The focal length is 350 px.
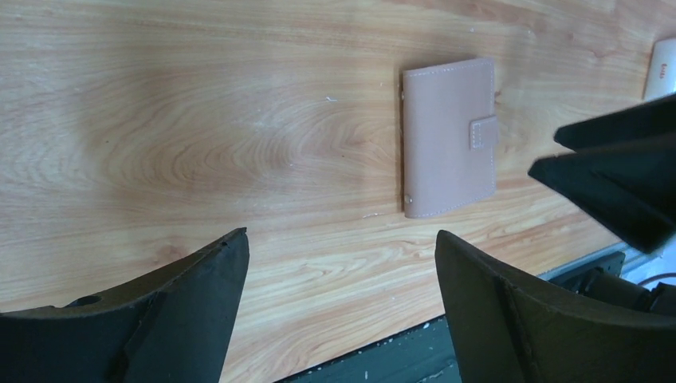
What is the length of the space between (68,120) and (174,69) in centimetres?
5.0

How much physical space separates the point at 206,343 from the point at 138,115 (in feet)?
0.375

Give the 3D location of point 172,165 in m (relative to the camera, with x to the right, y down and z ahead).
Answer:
(-0.087, -0.015, 0.174)

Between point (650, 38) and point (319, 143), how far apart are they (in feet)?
1.414

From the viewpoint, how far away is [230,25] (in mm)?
169

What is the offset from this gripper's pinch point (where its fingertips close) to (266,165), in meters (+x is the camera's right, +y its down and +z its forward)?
(-0.043, -0.034, 0.050)

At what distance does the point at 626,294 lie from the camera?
428 millimetres

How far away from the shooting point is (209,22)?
0.538 feet

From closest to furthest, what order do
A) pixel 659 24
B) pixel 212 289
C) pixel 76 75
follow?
pixel 212 289, pixel 76 75, pixel 659 24

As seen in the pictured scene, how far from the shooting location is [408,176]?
0.252 m

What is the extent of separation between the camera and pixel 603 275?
1.502 ft

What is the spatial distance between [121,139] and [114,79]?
0.027 metres

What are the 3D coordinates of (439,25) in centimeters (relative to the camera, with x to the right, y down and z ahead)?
(6.5, -11.6, 23.5)

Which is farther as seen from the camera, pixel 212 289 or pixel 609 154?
pixel 609 154

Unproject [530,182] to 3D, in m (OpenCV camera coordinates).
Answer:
(0.189, -0.013, 0.347)

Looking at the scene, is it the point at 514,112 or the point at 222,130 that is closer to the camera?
the point at 222,130

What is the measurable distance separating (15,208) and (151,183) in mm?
52

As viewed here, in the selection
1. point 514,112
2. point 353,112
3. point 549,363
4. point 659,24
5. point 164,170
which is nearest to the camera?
point 549,363

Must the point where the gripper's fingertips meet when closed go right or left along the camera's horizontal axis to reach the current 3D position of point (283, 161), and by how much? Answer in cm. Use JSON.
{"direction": "left", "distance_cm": 3.5}

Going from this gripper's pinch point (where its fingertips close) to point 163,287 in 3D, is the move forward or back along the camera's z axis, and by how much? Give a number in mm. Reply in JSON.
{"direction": "back", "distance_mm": 67}

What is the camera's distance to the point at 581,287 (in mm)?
461

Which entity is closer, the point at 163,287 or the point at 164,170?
the point at 163,287

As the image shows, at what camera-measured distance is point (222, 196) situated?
19.1cm

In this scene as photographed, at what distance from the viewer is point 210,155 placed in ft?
0.596

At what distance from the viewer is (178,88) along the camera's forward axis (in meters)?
0.165

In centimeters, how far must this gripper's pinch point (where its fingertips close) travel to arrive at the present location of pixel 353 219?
9.5

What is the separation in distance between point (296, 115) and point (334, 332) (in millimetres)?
166
